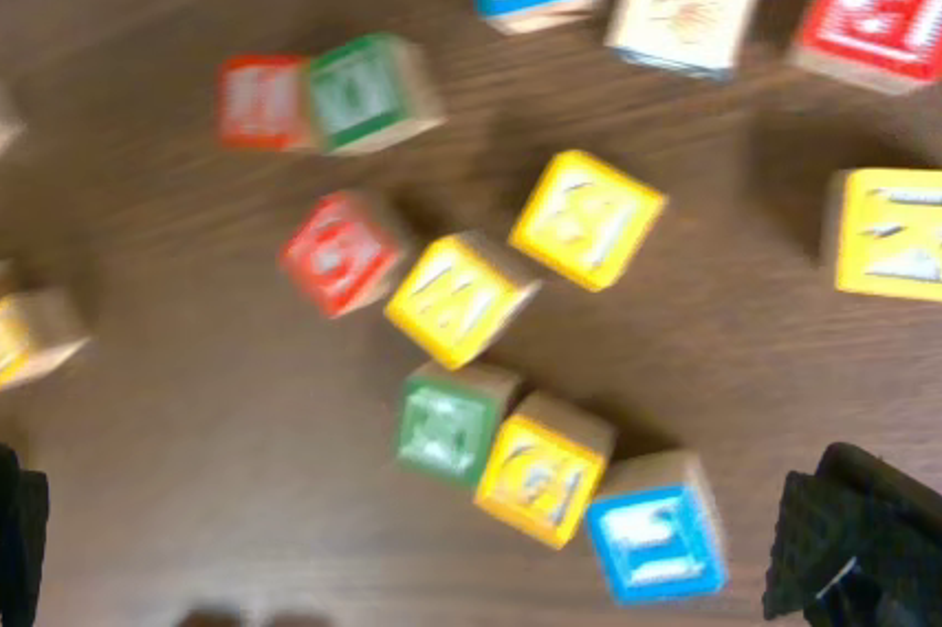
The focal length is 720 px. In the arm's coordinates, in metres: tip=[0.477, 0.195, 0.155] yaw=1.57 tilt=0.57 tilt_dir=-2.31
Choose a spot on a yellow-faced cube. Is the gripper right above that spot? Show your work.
Yellow-faced cube: pixel (465, 289)
Spot straight below the gripper: (580, 312)
Error right in the image ~ -0.029 m
Error up in the image ~ 0.010 m
Image right, in the arm's axes = (cos(yaw), sin(yaw)) = (cos(1.57), sin(1.57)) = (0.001, 1.000)
Image up, in the arm's axes = (-sin(yaw), cos(yaw)) = (-1.000, 0.001)
Move = error right * image right + error up * image up = -0.029 * (0.001, 1.000) + 0.010 * (-1.000, 0.001) = (-0.010, -0.029) m
Target = tip + move = (0.477, 0.195) + (-0.010, -0.029) = (0.467, 0.166) m
Length of the move = sqrt((-0.010)**2 + (-0.029)**2) = 0.031 m
Lined up (within 0.02 m)? 0.031 >= 0.02, so no
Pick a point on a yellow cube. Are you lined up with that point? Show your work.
Yellow cube: pixel (593, 210)
Spot straight below the gripper: (580, 312)
Error right in the image ~ 0.008 m
Error up in the image ~ 0.035 m
Image right, in the arm's axes = (cos(yaw), sin(yaw)) = (cos(1.57), sin(1.57)) = (0.001, 1.000)
Image up, in the arm's axes = (-sin(yaw), cos(yaw)) = (-1.000, 0.001)
Move = error right * image right + error up * image up = 0.008 * (0.001, 1.000) + 0.035 * (-1.000, 0.001) = (-0.035, 0.008) m
Target = tip + move = (0.477, 0.195) + (-0.035, 0.008) = (0.442, 0.203) m
Length of the move = sqrt((-0.035)**2 + 0.008**2) = 0.036 m
Lined up (within 0.02 m)? 0.036 >= 0.02, so no
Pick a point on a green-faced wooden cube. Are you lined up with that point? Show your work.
Green-faced wooden cube: pixel (368, 84)
Spot straight below the gripper: (580, 312)
Error right in the image ~ -0.061 m
Error up in the image ~ 0.074 m
Image right, in the arm's axes = (cos(yaw), sin(yaw)) = (cos(1.57), sin(1.57)) = (0.001, 1.000)
Image up, in the arm's axes = (-sin(yaw), cos(yaw)) = (-1.000, 0.001)
Move = error right * image right + error up * image up = -0.061 * (0.001, 1.000) + 0.074 * (-1.000, 0.001) = (-0.074, -0.061) m
Target = tip + move = (0.477, 0.195) + (-0.074, -0.061) = (0.403, 0.134) m
Length of the move = sqrt((-0.074)**2 + (-0.061)**2) = 0.096 m
Lined up (within 0.02 m)? 0.096 >= 0.02, so no
